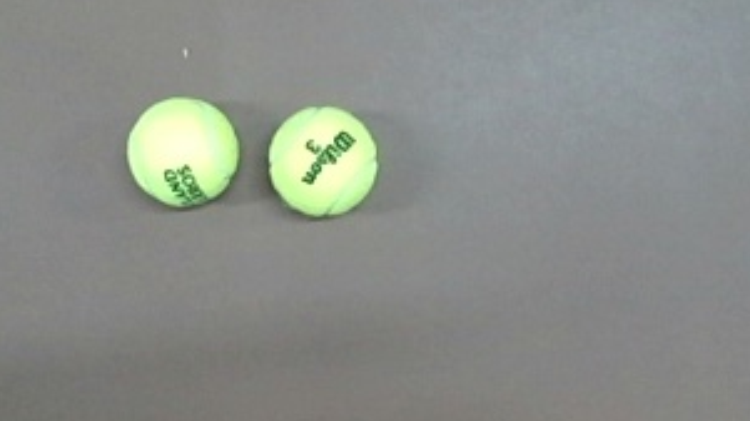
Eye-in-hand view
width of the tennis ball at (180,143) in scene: 7 centimetres
